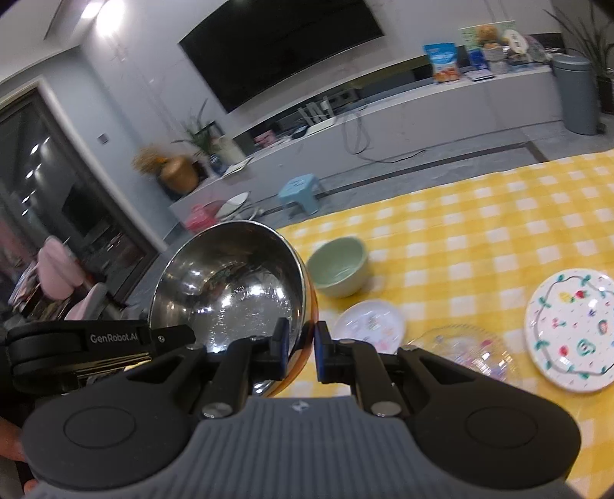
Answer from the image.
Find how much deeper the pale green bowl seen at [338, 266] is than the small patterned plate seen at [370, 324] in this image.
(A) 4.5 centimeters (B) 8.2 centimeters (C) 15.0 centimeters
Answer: (B) 8.2 centimeters
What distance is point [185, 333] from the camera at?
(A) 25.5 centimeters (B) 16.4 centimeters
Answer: (B) 16.4 centimeters
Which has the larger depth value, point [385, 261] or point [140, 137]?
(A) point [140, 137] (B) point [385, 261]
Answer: (A) point [140, 137]
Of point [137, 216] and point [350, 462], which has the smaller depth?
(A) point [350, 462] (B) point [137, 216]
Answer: (A) point [350, 462]
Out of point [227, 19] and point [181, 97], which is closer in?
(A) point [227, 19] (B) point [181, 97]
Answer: (A) point [227, 19]
